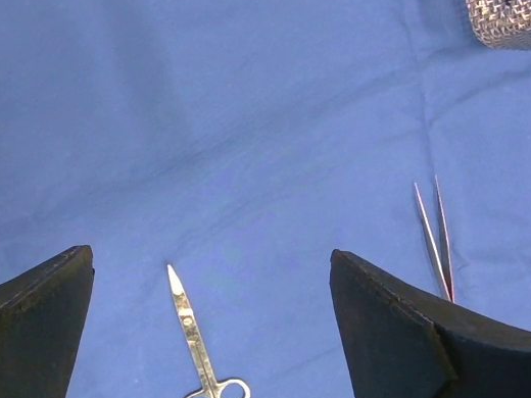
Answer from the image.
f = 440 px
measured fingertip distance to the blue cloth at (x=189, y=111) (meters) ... 0.16
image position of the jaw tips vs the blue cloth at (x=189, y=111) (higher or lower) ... lower
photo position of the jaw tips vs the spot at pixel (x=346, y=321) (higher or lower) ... higher
